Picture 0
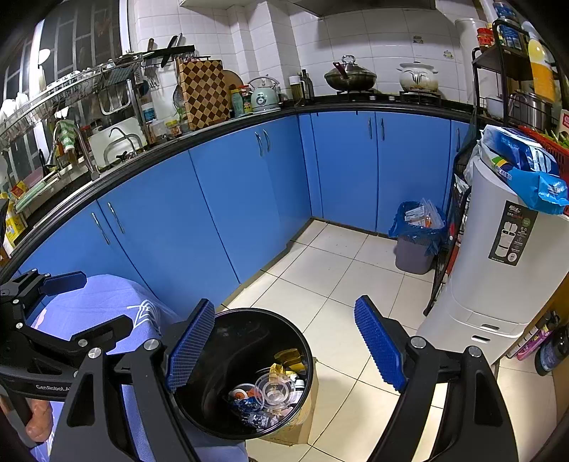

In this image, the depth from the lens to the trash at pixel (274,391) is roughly 393 millimetres.
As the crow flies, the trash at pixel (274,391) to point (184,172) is 723 millimetres.
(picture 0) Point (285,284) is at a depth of 1087 millimetres.
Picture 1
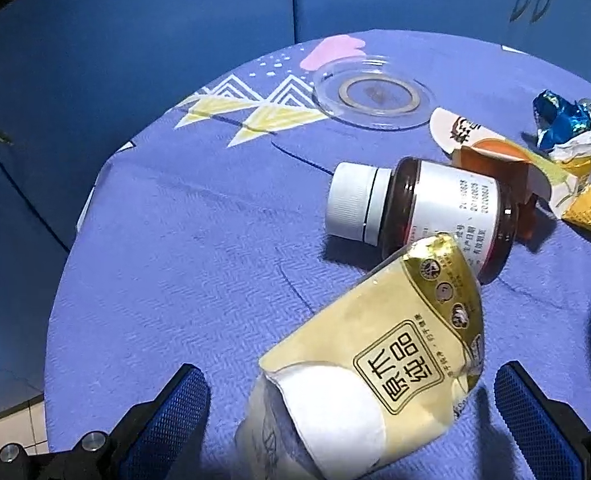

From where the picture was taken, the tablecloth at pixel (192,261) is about 151 millimetres away.
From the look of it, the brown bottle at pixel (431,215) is 109 millimetres from the camera.
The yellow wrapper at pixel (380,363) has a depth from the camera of 95 millimetres.
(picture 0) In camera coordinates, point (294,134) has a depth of 1120 millimetres.
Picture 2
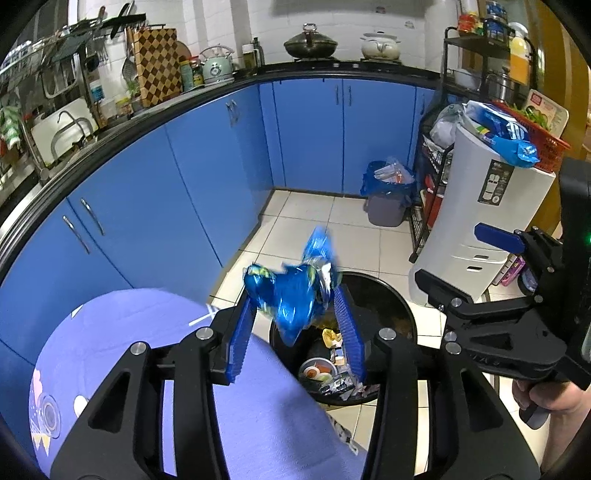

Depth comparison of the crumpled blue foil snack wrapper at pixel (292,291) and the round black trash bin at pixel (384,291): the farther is the round black trash bin.
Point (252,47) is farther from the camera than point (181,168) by 429 millimetres.
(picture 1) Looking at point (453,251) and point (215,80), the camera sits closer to point (453,251).
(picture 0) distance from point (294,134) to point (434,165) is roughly 759 millimetres
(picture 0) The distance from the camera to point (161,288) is 720 millimetres.
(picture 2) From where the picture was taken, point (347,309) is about 94 millimetres away.
